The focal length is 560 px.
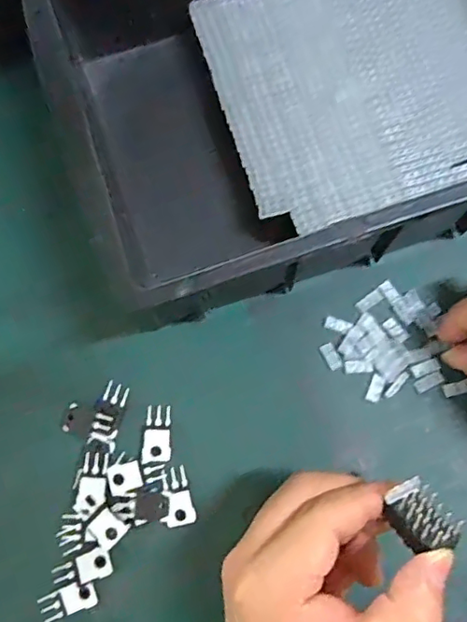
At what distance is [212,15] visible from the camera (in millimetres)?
345

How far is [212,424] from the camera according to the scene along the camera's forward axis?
0.321 metres

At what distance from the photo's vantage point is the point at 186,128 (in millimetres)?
355

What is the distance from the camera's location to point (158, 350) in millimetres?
327

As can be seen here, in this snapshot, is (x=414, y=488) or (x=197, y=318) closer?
(x=414, y=488)

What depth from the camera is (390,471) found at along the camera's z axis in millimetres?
314

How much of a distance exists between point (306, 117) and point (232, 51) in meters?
0.063

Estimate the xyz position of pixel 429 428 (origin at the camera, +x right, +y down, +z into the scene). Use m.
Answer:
(0.111, 0.067, 0.318)

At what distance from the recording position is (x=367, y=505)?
24.6 cm

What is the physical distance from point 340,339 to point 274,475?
0.087 meters

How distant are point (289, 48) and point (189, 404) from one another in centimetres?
22.1

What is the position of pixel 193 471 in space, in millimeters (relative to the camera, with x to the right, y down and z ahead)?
(-23, 90, 312)

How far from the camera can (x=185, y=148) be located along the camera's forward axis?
0.355 metres

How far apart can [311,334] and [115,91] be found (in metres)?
0.198

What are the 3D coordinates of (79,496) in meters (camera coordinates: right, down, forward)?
(-0.084, 0.101, 0.300)

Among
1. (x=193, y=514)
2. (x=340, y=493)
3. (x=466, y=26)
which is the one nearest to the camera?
(x=340, y=493)

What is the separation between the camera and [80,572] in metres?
0.294

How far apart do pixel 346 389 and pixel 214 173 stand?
0.512ft

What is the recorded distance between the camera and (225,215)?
1.135 feet

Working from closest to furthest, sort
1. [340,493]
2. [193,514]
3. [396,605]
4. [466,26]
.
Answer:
[396,605] < [340,493] < [193,514] < [466,26]

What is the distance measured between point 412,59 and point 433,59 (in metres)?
0.012

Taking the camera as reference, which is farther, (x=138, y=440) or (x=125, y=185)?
(x=125, y=185)
